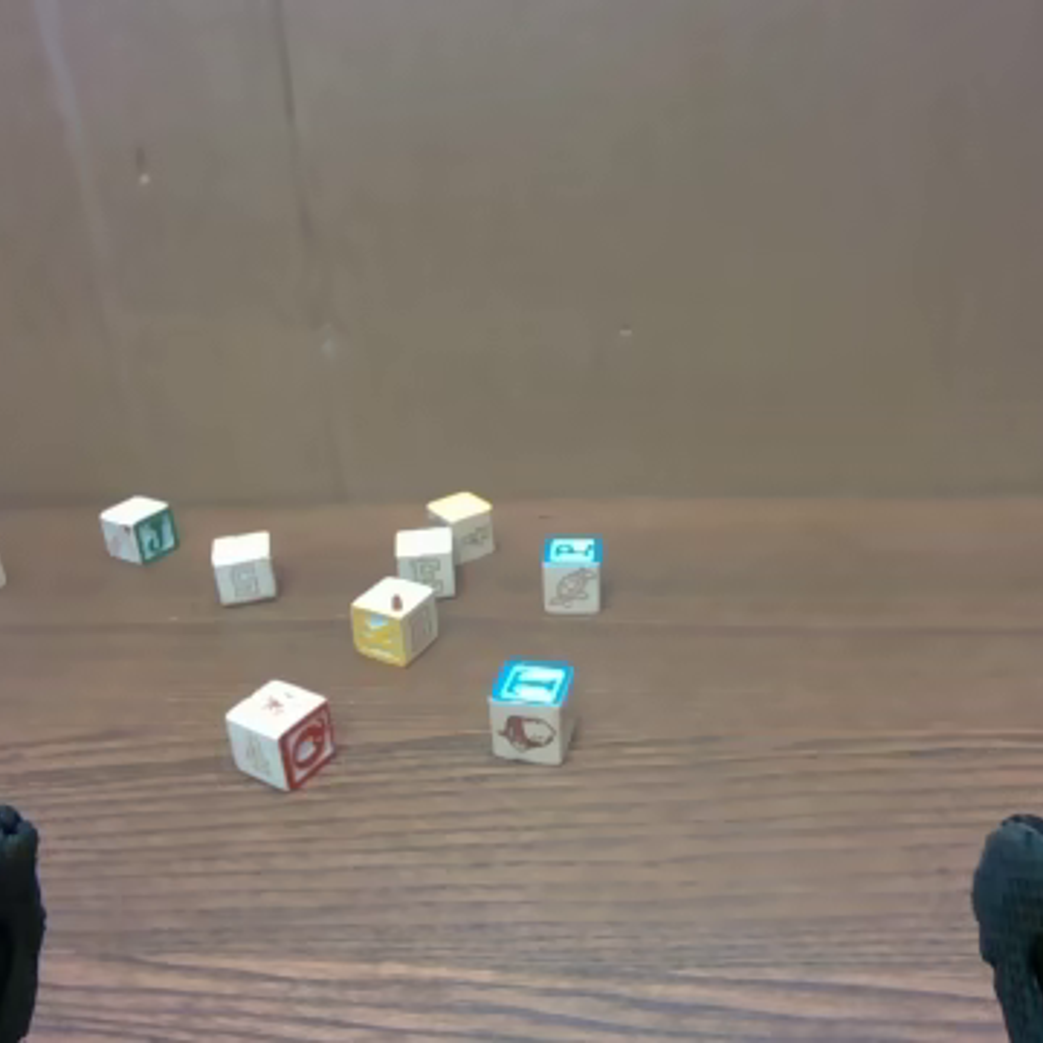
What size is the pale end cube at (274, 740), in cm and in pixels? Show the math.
Actual size ≈ 4.6 cm
Edge pixels: (237, 767), (327, 703)
Size in pixels = sqrt((327 - 237)^2 + (767 - 703)^2) = 110 px
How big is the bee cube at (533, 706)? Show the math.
Actual size ≈ 4.0 cm
Edge pixels: (533, 662), (533, 760)
Size in pixels = 760 - 662 = 98 px
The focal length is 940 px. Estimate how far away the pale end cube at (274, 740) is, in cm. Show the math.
Distance = focal length * actual size / size in pixels = 940 * 4.6 / 110 = 39.3 cm
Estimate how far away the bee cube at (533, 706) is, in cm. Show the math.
Distance = focal length * actual size / size in pixels = 940 * 4.0 / 98 = 38.4 cm
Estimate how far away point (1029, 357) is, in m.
0.58
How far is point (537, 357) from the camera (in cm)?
60.2
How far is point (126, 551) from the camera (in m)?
0.58
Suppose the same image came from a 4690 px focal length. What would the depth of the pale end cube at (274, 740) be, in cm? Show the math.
Distance = focal length * actual size / size in pixels = 4690 * 4.6 / 110 = 196.1 cm
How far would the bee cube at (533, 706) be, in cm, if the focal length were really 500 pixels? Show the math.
Distance = focal length * actual size / size in pixels = 500 * 4.0 / 98 = 20.4 cm
